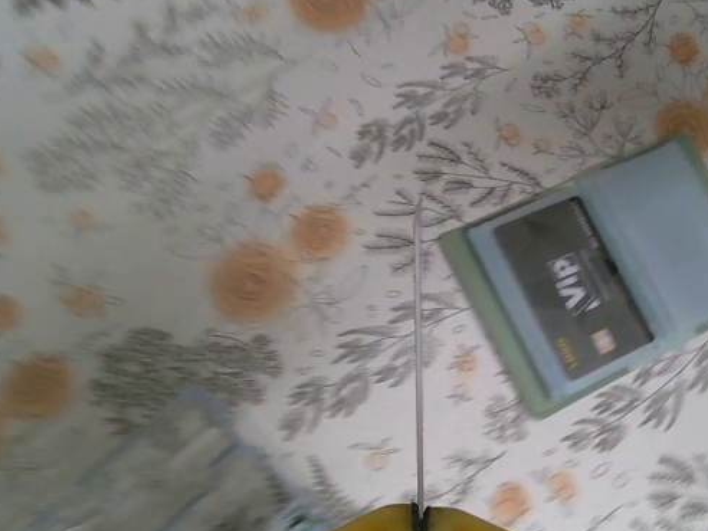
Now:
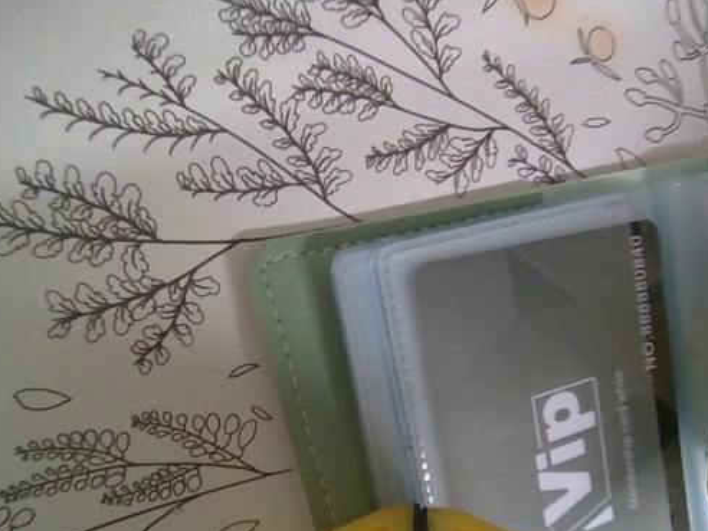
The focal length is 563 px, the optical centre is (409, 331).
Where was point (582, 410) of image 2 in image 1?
[570, 265]
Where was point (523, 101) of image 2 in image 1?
[518, 171]
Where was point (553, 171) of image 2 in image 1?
[537, 190]
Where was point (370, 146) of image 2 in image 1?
[469, 199]
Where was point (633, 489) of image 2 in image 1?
[605, 292]
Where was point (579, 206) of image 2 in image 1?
[547, 197]
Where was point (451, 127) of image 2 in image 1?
[494, 186]
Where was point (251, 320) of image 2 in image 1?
[446, 260]
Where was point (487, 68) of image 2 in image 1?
[502, 165]
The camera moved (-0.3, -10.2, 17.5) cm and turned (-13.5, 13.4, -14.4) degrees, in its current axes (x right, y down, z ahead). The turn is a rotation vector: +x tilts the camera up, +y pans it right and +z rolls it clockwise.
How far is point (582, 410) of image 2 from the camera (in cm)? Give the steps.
Same point in image 1: (570, 265)
Lens distortion: small
With the camera's turn undone = (570, 265) rotated by (13.5, -13.4, 14.4) degrees = (467, 158)
Parallax in y = 158 − 410 = -252 px
Pixels from centre = 158 − 331 = -173 px
Depth = (focal length × move down − pixels from centre × move ahead) ÷ parallax = (563 × (-10.2) − (-173) × 17.5) ÷ (-252) = (-5742.6 − (-3027.5)) ÷ (-252) = -2715.1 ÷ (-252) = 10.8 cm
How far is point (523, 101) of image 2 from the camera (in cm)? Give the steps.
Same point in image 1: (518, 171)
Lens distortion: small
With the camera's turn undone = (518, 171) rotated by (13.5, -13.4, 14.4) degrees = (446, 41)
Parallax in x = 446 − 523 = -77 px
Pixels from centre = 446 − 409 = 37 px
Depth = (focal length × move right − pixels from centre × move ahead) ÷ parallax = (563 × (-0.3) − 37 × 17.5) ÷ (-77) = (-168.9 − 647.5) ÷ (-77) = -816.4 ÷ (-77) = 10.6 cm
